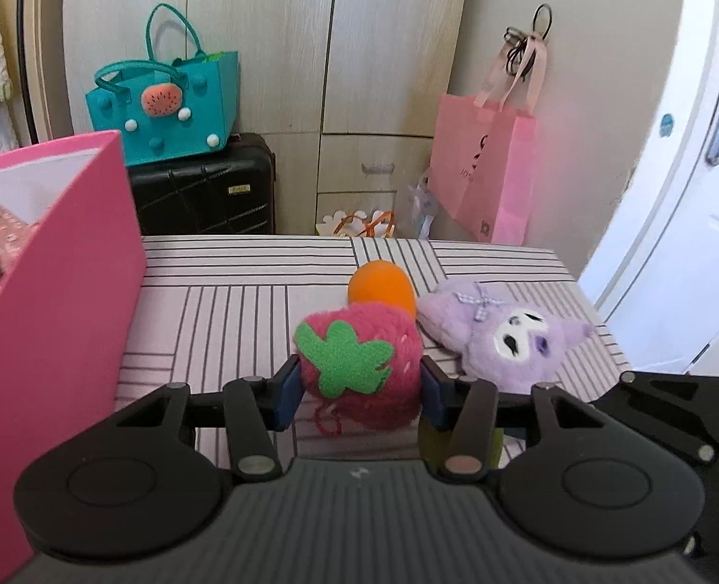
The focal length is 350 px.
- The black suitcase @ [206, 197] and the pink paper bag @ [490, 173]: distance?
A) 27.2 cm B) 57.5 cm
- B
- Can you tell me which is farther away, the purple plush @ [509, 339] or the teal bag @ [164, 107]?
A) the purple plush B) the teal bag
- B
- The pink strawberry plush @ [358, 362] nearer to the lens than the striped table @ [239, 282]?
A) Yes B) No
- A
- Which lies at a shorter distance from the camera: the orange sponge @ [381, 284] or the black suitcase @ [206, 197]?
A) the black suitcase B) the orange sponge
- B
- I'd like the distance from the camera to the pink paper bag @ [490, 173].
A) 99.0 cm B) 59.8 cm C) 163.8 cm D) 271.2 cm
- B
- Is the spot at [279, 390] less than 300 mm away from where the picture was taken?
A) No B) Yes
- B
